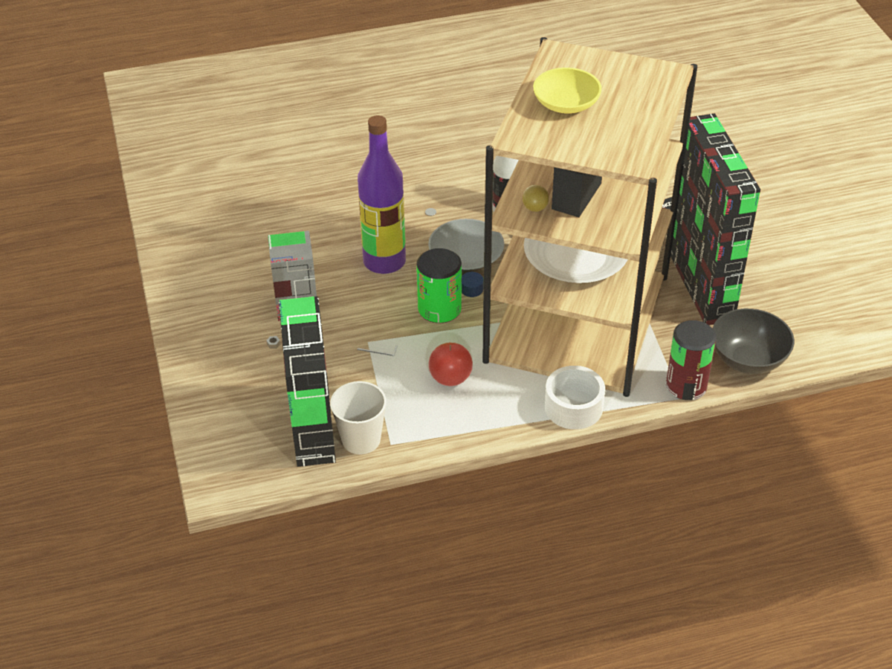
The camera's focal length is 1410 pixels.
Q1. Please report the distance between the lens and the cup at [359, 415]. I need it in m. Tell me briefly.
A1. About 2.19m.

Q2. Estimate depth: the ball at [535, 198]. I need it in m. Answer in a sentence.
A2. It's roughly 2.08m from the lens.

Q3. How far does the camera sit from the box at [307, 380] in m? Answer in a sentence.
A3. The box at [307, 380] sits about 2.02m away.

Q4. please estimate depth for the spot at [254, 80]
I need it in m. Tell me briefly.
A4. Depth: 2.86m.

